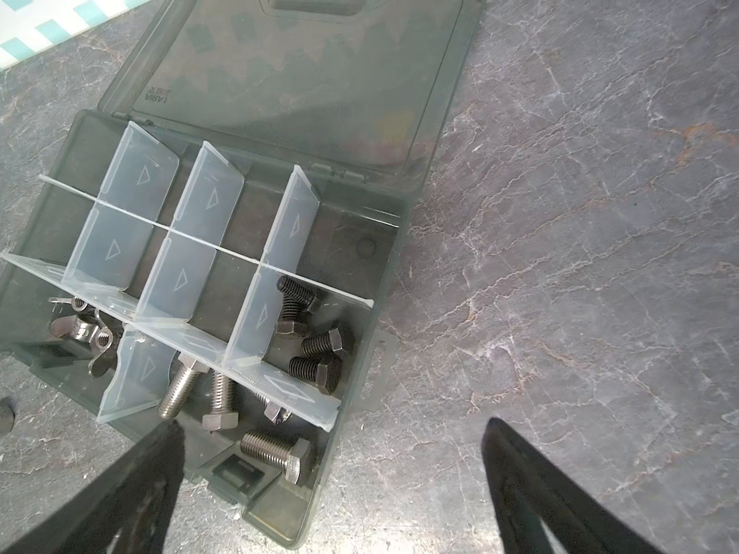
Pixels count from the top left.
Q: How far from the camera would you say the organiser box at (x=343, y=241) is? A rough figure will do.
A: 0.24 m
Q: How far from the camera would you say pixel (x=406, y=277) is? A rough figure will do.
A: 0.23 m
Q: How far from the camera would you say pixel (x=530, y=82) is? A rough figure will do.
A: 0.24 m
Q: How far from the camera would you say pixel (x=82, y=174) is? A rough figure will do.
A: 0.25 m
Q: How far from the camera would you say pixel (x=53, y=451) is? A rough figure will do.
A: 0.24 m
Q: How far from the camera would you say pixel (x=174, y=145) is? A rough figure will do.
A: 0.24 m
